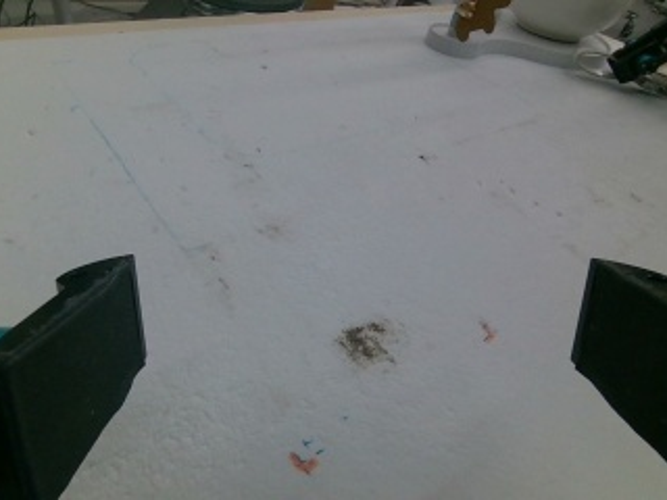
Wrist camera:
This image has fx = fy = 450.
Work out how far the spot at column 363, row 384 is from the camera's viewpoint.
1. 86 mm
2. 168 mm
2. 168 mm
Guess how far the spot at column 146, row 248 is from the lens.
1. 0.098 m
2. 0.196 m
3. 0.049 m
2. 0.196 m
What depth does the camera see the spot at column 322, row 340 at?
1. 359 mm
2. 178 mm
2. 178 mm
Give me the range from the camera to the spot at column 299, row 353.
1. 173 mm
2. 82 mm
1. 173 mm
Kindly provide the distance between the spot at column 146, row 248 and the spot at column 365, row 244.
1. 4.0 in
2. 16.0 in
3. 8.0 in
1. 4.0 in
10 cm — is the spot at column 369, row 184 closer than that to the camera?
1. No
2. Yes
1. No
